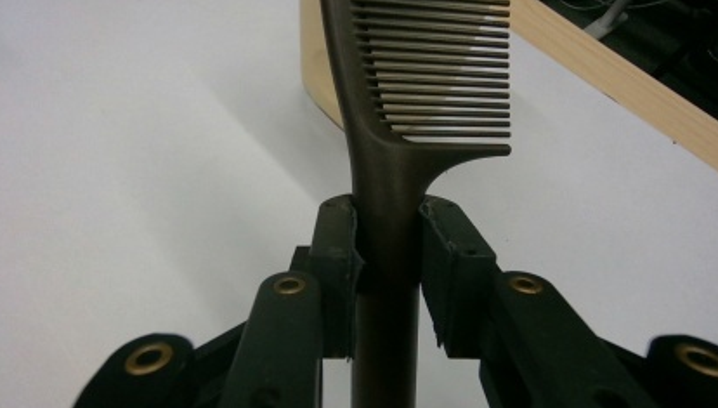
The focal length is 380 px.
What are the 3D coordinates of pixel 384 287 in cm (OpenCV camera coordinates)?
(0.6, 1.9, 8.6)

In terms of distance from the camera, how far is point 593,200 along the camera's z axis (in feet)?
0.822

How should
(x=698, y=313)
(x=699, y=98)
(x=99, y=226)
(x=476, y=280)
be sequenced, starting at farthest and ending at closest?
(x=699, y=98) > (x=698, y=313) > (x=99, y=226) > (x=476, y=280)

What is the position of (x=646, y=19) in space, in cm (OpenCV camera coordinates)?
(111.5, -71.4, 147.0)

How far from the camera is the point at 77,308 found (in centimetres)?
18.1

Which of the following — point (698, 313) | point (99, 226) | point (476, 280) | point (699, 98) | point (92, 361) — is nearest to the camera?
point (476, 280)

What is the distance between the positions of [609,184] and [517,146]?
0.067 m

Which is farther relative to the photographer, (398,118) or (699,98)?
(699,98)

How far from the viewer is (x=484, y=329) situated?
2.79 inches

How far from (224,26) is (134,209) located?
0.158 metres

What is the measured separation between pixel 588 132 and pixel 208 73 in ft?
0.910

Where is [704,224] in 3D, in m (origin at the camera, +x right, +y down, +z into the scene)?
(0.232, 0.014, 0.253)

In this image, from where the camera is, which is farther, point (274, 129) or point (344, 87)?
point (274, 129)

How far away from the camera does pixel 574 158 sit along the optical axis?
0.869 feet

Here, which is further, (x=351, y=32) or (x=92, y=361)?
(x=92, y=361)

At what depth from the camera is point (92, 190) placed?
0.210 metres

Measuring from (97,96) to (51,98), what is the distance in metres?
0.027

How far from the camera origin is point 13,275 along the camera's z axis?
0.184 m

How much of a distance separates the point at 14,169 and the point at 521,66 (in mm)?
352

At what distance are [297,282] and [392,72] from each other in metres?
0.048

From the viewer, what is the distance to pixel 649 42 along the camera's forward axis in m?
1.408

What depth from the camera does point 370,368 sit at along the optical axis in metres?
0.087

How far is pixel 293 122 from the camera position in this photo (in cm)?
24.9
